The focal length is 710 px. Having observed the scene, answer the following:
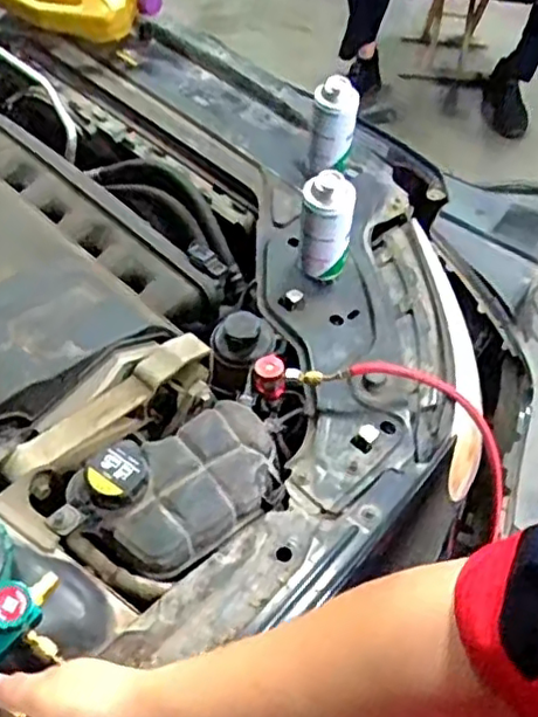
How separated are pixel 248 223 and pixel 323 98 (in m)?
0.20

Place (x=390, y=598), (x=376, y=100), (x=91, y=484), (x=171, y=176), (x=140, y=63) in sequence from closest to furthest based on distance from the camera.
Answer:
(x=390, y=598), (x=91, y=484), (x=171, y=176), (x=140, y=63), (x=376, y=100)

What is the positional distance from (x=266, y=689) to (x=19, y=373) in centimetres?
44.0

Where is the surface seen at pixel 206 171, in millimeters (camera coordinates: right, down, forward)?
(-98, -291, 1124)

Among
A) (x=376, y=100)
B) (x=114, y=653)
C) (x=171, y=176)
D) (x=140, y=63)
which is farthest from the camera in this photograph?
(x=376, y=100)

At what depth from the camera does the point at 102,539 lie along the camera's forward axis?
2.180 feet

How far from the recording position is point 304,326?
0.90 meters

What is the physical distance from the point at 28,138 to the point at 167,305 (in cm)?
39.1

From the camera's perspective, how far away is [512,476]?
44.11 inches

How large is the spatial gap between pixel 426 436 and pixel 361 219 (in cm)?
36.1

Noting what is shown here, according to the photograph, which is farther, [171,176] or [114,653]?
[171,176]

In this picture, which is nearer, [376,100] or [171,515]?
[171,515]

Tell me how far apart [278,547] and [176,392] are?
206 millimetres

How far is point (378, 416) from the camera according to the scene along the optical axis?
2.650 feet

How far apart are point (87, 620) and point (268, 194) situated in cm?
70.4

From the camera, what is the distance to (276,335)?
2.899 feet

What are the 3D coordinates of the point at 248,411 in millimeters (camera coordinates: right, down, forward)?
(-22, 57, 760)

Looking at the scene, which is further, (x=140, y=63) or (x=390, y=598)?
(x=140, y=63)

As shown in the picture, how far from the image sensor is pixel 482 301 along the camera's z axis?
53.17 inches

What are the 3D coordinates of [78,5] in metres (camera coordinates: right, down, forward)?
(-0.328, -0.608, 1.261)

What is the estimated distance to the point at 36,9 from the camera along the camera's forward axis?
1.26 m

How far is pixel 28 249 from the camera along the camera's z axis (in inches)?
34.25

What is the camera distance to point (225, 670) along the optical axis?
41.3cm
